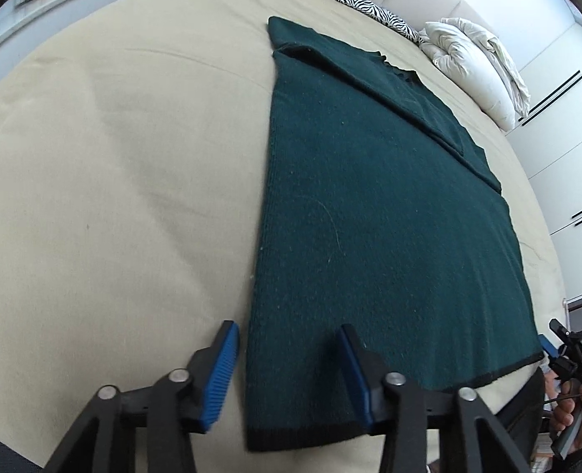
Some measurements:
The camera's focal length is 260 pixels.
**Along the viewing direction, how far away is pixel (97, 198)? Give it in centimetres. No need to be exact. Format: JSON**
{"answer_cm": 11}

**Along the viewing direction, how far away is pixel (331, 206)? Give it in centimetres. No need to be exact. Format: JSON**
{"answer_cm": 17}

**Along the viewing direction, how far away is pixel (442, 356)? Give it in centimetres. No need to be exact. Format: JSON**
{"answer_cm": 16}

